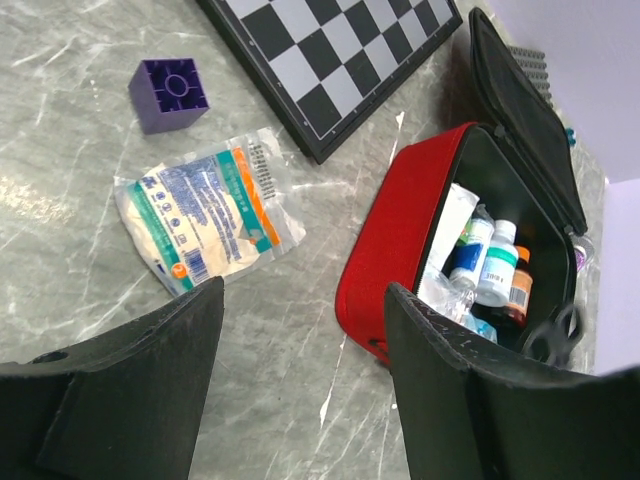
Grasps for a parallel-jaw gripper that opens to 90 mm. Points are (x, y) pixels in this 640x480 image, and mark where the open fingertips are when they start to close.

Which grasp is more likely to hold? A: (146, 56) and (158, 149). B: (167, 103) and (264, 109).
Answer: A

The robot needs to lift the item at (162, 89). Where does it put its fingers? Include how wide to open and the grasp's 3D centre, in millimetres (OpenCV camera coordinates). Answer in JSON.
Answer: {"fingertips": [[96, 77], [214, 134]], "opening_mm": 77, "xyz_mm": [-103, -87, 253]}

